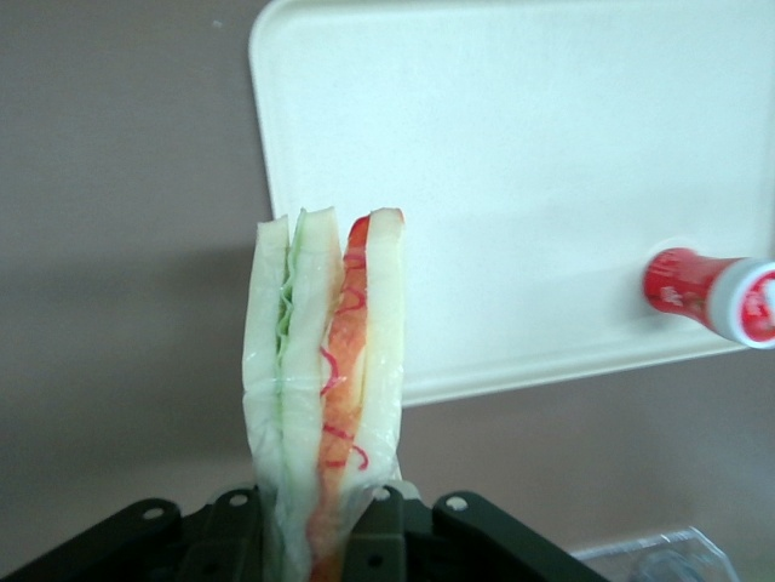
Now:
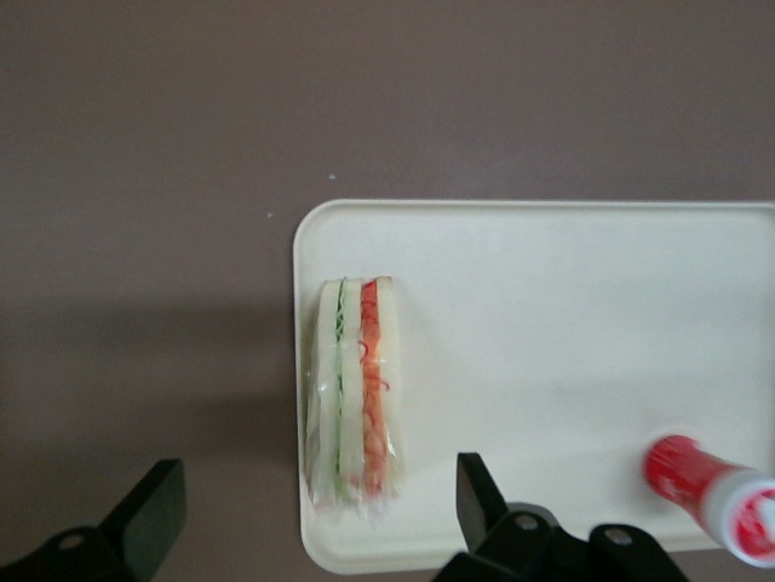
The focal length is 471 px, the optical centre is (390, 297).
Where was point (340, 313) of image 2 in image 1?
moved
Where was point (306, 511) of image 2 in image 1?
hidden
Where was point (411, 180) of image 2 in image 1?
out of view
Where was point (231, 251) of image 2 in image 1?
[178, 71]
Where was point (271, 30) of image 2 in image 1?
out of view
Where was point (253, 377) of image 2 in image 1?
[225, 220]
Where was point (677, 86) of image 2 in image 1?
out of view
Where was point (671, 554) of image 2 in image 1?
[668, 367]
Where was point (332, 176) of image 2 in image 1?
out of view
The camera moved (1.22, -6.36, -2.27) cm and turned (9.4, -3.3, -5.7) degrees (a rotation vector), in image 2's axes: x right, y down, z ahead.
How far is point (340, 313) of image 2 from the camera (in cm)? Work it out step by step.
Same point in image 1: it moved, so can't triangulate
Depth by eye ≈ 30.3 cm
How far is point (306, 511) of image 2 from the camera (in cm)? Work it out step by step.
Same point in image 1: hidden, so can't triangulate
Depth by eye ≈ 33.1 cm
